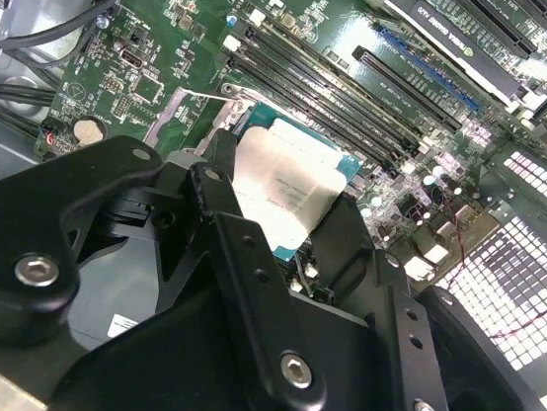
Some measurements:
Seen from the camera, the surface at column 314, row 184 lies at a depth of 15 cm.
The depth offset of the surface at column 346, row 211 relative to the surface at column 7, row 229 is 8 cm.
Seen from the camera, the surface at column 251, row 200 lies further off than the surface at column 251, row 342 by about 8 cm.
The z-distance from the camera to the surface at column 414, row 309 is 10 cm.
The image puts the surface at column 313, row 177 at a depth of 14 cm.
